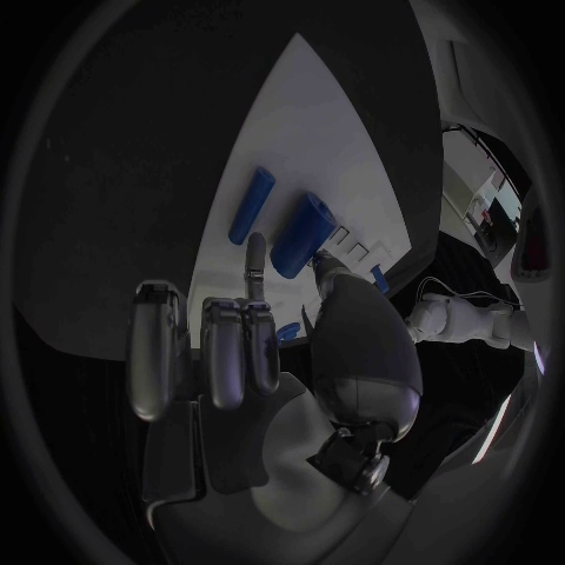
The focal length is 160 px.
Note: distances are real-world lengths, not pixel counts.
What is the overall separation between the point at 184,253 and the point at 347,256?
18.0 cm

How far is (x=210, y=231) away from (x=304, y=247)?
77mm

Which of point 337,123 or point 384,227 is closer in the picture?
point 337,123

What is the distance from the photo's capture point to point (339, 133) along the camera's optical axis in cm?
9.3

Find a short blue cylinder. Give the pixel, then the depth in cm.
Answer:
[300,236], 12.0 cm

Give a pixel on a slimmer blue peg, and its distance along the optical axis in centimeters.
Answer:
(251, 204), 9.8 centimeters

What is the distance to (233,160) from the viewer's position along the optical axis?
0.290ft

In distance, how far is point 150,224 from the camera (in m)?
0.096

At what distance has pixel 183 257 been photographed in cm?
12.9

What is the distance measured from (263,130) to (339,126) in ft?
0.188

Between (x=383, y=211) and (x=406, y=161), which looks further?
(x=383, y=211)

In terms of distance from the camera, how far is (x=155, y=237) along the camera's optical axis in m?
0.105

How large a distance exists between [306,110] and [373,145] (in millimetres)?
72

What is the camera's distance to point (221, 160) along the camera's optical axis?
0.087m

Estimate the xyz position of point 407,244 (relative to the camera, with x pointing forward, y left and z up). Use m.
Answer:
(0.267, -0.275, 0.064)

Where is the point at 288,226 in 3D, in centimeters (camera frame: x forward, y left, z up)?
(12.6, -0.9, 3.6)

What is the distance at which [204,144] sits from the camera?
7.6cm

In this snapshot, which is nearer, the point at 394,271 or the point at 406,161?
the point at 406,161

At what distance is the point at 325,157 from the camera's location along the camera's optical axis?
0.105 m
